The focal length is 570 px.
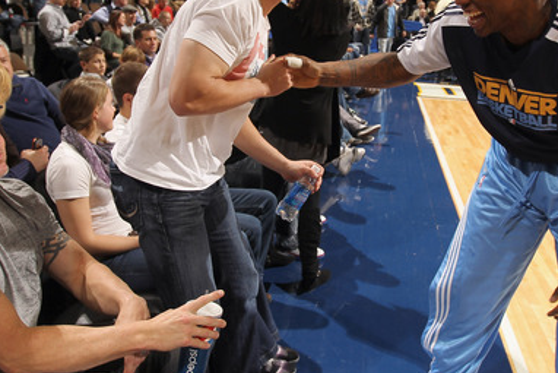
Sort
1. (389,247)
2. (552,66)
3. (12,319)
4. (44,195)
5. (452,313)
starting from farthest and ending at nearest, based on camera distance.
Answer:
(389,247), (44,195), (452,313), (552,66), (12,319)

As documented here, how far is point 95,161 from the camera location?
2.44m

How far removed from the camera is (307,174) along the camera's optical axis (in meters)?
2.62

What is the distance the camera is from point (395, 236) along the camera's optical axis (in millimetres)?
4226

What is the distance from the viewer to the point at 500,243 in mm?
2078

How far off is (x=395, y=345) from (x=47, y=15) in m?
4.86

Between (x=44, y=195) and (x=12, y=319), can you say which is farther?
(x=44, y=195)

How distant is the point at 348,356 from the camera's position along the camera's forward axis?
2.86m

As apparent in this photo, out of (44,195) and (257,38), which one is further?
(44,195)

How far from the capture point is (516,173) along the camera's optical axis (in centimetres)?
203

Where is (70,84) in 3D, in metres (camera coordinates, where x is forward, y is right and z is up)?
(2.55, -0.94, 0.46)

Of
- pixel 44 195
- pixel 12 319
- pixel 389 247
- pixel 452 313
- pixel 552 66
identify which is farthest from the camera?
pixel 389 247

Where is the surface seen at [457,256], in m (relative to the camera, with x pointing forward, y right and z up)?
(2.20, 0.67, -0.26)

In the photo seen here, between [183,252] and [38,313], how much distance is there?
49cm

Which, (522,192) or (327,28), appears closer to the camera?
(522,192)

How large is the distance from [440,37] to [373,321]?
5.48 ft

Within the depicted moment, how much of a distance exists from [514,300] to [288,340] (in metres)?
1.46

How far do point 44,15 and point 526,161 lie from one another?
5290 millimetres

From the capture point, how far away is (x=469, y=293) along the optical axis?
2.15 metres

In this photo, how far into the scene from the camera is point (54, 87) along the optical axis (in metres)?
3.98

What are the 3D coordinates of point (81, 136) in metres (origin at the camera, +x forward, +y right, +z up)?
(2.45, -0.86, 0.22)

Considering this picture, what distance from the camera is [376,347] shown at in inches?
116

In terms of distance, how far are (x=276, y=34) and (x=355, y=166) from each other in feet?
9.61
